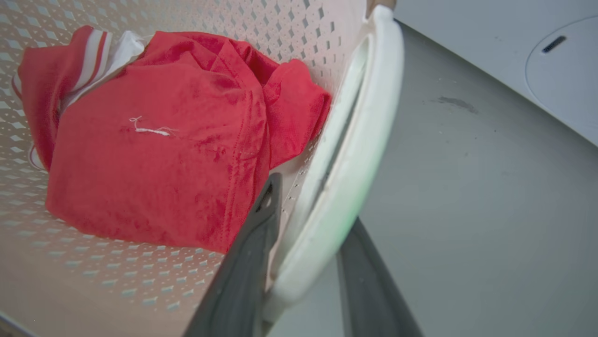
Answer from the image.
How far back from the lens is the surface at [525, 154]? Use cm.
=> About 25.5 cm
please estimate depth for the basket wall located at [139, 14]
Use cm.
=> About 24.9 cm
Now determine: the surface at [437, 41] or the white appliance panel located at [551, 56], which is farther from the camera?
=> The surface at [437, 41]
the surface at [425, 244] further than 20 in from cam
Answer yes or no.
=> No
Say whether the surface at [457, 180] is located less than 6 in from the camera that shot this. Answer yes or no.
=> No
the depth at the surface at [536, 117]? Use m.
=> About 0.258 m
